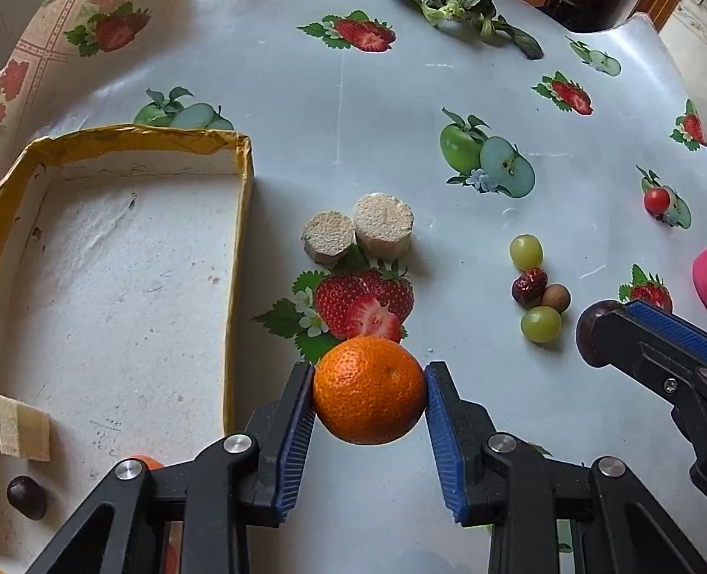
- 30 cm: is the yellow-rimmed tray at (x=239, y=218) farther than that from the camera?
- nope
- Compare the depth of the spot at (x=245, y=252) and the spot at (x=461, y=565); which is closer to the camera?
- the spot at (x=461, y=565)
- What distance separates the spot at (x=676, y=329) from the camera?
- around 10.8 cm
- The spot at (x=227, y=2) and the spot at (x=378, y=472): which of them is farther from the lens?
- the spot at (x=227, y=2)
